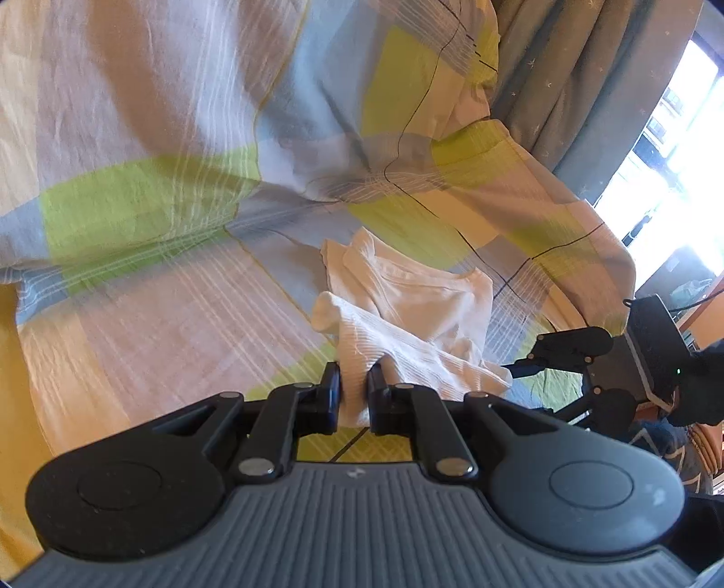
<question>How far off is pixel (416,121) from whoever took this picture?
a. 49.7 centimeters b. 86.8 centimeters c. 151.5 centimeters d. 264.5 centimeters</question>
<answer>a</answer>
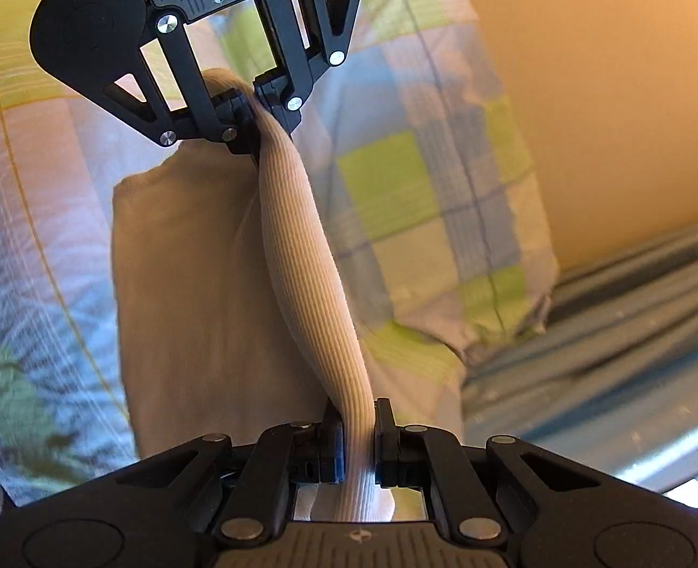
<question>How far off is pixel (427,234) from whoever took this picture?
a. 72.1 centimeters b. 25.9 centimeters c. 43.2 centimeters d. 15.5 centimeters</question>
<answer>a</answer>
